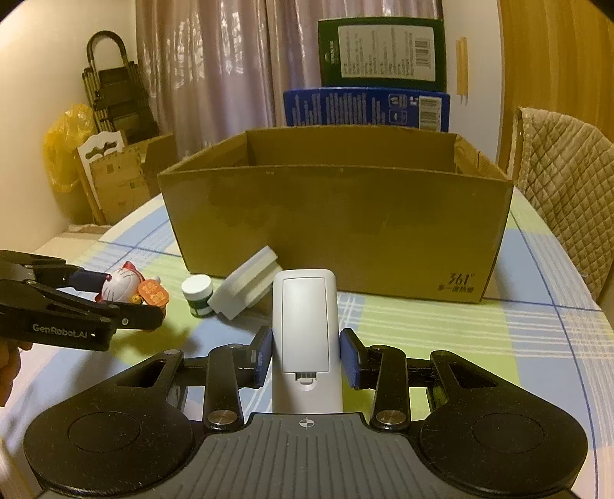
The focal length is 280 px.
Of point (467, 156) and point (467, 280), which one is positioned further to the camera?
point (467, 156)

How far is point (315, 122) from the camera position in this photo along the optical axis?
449 mm

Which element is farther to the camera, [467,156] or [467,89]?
[467,89]

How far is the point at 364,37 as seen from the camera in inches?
13.22

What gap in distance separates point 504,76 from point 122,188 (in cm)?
142.4

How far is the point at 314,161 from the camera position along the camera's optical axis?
420mm

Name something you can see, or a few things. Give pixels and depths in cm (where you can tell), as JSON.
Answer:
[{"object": "white remote control", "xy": [305, 334], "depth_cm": 13.7}, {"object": "open cardboard box", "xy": [338, 215], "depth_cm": 23.4}, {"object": "yellow bag", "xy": [65, 142]}, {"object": "small white-capped green jar", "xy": [198, 296], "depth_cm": 25.5}]

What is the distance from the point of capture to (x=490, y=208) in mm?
192

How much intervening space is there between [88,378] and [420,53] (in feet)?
1.924

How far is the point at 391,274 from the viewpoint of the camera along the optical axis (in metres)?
0.256

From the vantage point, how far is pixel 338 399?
0.124 m

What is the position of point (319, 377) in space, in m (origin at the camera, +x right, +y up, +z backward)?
(0.006, -0.052, -0.127)

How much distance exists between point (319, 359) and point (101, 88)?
6.576 feet

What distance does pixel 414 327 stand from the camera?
238 millimetres

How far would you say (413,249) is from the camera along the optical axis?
234mm

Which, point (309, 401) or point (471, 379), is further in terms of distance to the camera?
point (309, 401)

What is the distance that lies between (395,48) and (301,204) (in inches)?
12.86

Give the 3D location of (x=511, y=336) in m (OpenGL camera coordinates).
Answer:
(0.189, -0.066, -0.210)
